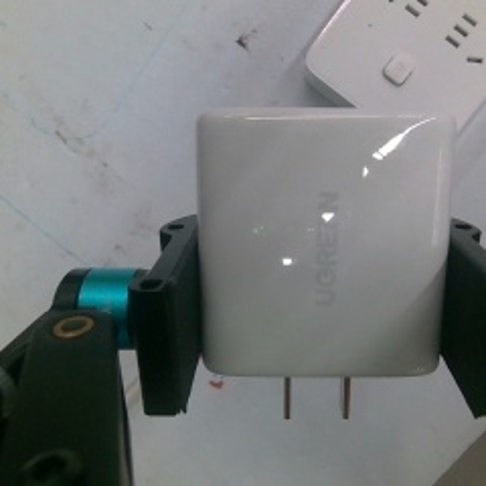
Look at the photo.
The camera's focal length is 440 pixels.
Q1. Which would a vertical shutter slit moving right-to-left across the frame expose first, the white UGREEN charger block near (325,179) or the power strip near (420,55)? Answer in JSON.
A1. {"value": "the power strip"}

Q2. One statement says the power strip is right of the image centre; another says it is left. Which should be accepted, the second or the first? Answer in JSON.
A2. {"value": "the first"}

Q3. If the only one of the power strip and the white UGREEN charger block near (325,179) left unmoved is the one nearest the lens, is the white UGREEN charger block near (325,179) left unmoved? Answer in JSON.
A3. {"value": "yes"}

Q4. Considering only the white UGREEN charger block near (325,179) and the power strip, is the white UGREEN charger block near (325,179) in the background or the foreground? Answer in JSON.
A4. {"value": "the foreground"}

